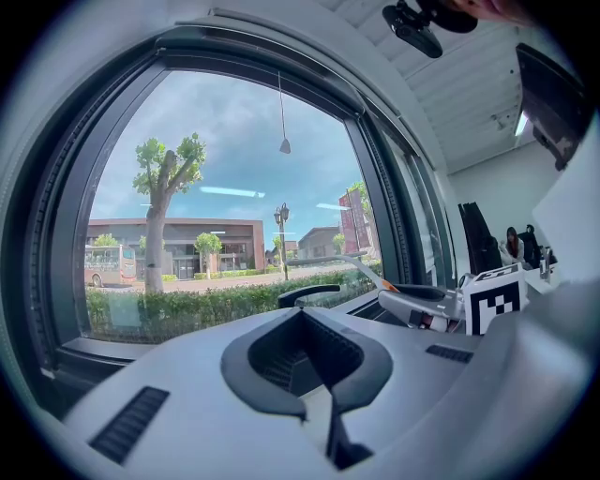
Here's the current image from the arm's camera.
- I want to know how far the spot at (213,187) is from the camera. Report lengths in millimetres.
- 251 mm
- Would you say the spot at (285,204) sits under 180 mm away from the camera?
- No
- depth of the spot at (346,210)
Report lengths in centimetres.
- 42.8 cm
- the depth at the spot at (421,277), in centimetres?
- 37.2 cm
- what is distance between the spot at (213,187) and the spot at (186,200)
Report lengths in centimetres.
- 5.9 cm
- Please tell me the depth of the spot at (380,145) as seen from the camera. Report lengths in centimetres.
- 46.2 cm
